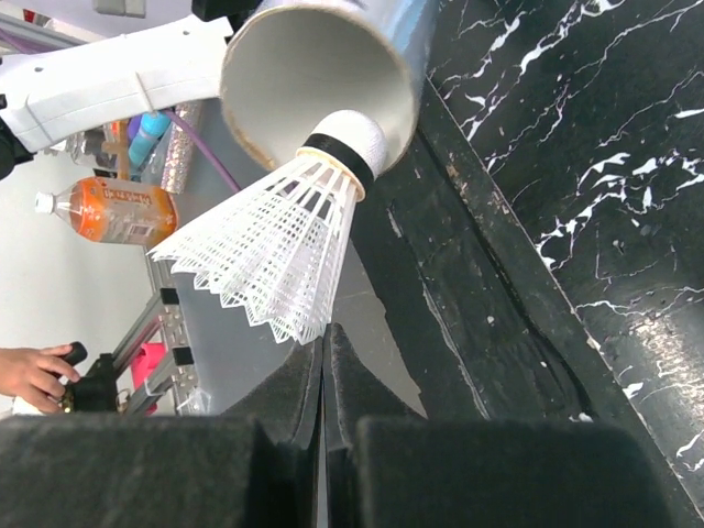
If I drew a straight line from the spot at (428, 259) to the spot at (36, 238), how long would it be (millimetres)? Leave out the unit.
Answer:
2242
If I drew a straight line from the spot at (206, 323) to the spot at (338, 391), how long would it be (millimetres)? Leave out the unit.
Answer:
666
If I drew a straight line from the spot at (693, 94) to the spot at (94, 122), how long would it be (millimetres)? Leave out the unit.
Answer:
438
How much distance separates the camera from the spot at (428, 259) (millimetres)? Leave out the unit.
Answer:
433
Which of these is closer to the viewer: the spot at (94, 122) or the spot at (338, 391)?
Answer:
spot at (338, 391)
